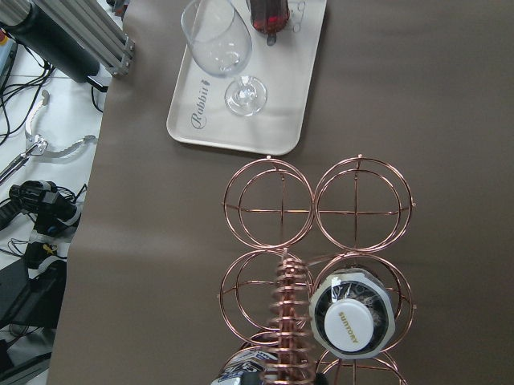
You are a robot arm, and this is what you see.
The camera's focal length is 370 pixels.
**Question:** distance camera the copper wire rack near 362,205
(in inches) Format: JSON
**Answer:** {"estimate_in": 20.9}

